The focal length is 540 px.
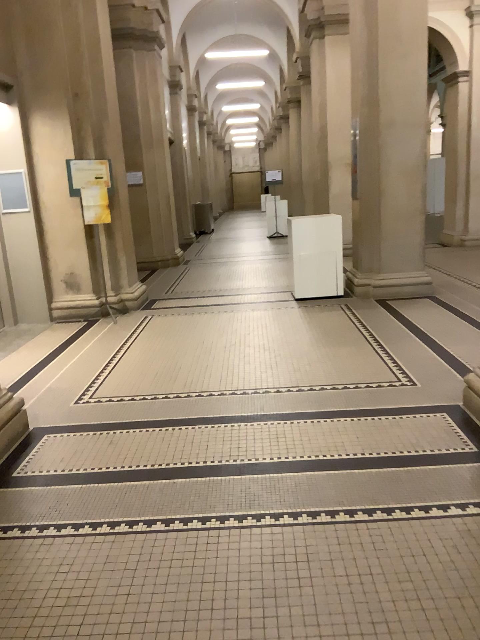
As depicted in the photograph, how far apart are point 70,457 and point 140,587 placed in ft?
3.82

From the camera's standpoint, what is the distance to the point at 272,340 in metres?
4.90

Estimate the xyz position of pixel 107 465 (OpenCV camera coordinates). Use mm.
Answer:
(-704, 775, 2826)

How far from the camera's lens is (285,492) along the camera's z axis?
2.47m

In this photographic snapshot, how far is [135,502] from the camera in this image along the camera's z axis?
2.47m

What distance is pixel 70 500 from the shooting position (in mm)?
2518

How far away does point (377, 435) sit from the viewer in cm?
301

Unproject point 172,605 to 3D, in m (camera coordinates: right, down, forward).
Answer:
(-0.24, 1.00, 1.86)

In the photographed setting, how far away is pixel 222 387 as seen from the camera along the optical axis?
3877 millimetres

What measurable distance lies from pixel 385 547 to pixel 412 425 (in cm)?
113

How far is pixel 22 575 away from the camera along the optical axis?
6.80ft

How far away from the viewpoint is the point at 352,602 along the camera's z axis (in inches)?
71.8

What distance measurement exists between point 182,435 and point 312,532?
1.17 m

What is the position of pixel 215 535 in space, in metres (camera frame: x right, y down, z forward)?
(-0.11, 0.89, 2.20)

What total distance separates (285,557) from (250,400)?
1.60 m

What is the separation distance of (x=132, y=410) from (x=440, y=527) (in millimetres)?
2089

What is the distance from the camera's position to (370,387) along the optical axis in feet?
12.1
